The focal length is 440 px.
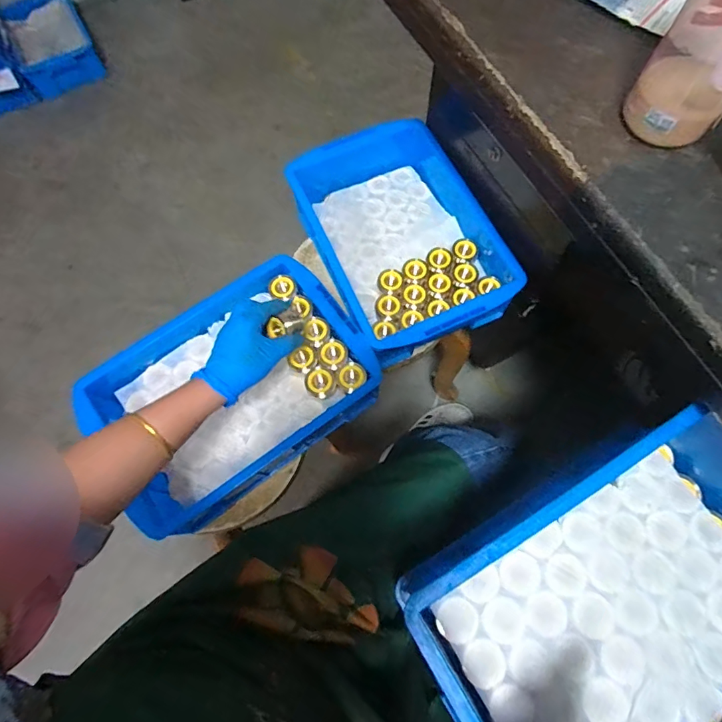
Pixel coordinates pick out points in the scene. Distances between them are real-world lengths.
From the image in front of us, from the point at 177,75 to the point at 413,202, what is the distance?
1.22m

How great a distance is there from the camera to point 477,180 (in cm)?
64.7

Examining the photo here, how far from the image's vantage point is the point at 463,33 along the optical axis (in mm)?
448

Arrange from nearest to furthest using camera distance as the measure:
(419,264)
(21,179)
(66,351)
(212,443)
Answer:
(212,443)
(419,264)
(66,351)
(21,179)

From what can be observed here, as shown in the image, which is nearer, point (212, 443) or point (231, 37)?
point (212, 443)

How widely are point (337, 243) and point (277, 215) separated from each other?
67.1 cm

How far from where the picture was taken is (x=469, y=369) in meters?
1.07

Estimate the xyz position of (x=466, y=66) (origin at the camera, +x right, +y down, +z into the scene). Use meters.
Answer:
(0.109, -0.303, 0.453)

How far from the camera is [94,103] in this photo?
145.5cm

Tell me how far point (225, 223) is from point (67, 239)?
0.48 metres

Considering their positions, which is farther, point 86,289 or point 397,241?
point 86,289

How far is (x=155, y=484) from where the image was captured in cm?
56.6

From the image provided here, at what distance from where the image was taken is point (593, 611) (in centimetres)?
42.2

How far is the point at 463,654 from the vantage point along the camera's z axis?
0.41 metres

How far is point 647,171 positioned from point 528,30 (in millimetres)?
200

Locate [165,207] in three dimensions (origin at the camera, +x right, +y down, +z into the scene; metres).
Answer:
(-0.580, -0.456, 1.305)

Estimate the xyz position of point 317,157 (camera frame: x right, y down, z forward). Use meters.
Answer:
(-0.068, -0.318, 0.687)

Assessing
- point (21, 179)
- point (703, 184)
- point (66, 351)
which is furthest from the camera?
point (21, 179)

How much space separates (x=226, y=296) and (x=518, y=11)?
18.69 inches

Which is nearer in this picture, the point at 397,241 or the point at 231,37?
the point at 397,241

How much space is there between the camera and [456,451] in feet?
1.90

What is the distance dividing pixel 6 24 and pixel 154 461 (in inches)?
73.46

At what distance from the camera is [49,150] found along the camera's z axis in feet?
4.57
